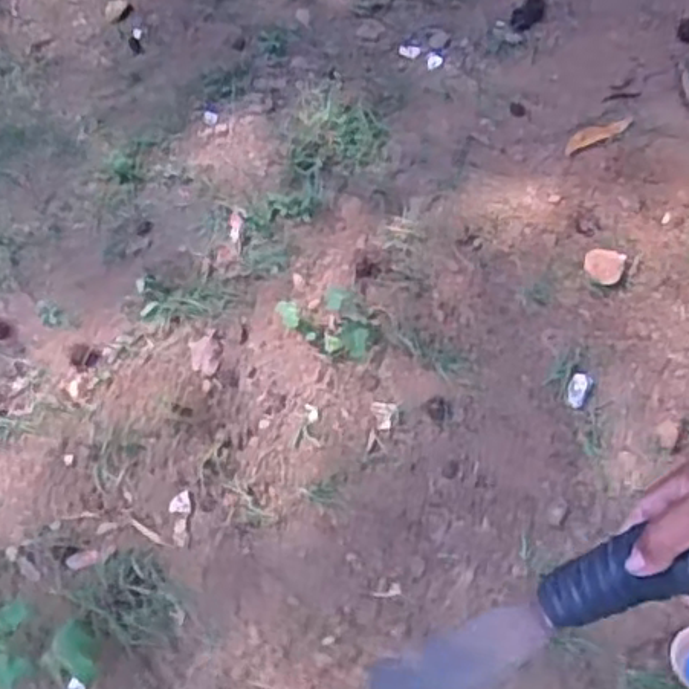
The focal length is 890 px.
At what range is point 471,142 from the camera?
1662 millimetres

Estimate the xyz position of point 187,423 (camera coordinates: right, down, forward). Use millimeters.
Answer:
(-237, 120, 1349)

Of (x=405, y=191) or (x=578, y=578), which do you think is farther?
(x=405, y=191)

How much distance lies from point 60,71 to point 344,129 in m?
0.621

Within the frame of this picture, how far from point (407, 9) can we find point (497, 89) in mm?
288

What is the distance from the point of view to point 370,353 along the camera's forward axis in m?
1.390

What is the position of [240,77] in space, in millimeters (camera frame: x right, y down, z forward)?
(-208, -535, 1794)

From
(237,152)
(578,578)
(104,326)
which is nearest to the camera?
(578,578)

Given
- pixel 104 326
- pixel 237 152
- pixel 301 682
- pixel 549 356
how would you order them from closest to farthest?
pixel 301 682 < pixel 549 356 < pixel 104 326 < pixel 237 152

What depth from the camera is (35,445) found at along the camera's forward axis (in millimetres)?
1382

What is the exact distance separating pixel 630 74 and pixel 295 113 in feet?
2.109

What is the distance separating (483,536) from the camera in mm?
1244

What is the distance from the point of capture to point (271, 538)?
1.257 metres

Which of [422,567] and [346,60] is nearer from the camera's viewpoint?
[422,567]

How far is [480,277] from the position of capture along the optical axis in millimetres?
1460

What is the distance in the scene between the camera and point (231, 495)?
1.295m

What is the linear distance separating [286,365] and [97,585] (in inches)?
16.67

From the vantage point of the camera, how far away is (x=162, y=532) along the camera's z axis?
1.290 metres

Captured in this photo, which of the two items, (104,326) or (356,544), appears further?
(104,326)

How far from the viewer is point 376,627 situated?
1226mm

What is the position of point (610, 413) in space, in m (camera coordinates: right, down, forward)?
(0.393, 0.102, 1.313)

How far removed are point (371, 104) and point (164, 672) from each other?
3.551ft

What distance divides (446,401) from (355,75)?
763 mm
